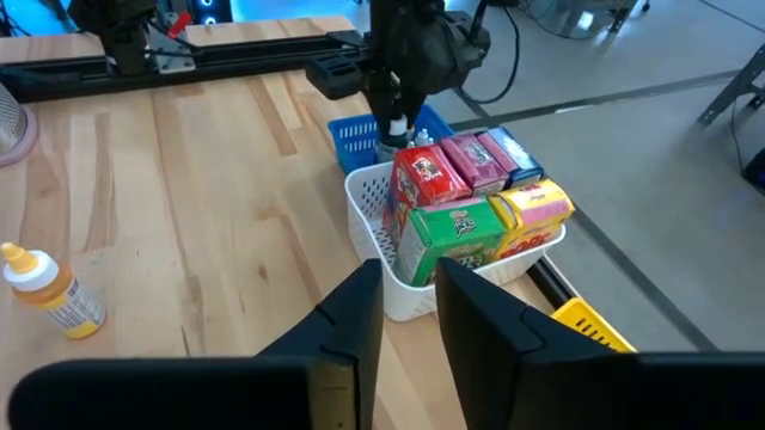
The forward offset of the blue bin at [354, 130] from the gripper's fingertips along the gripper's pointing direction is 0.416 m.
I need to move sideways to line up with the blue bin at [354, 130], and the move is 0.044 m left.
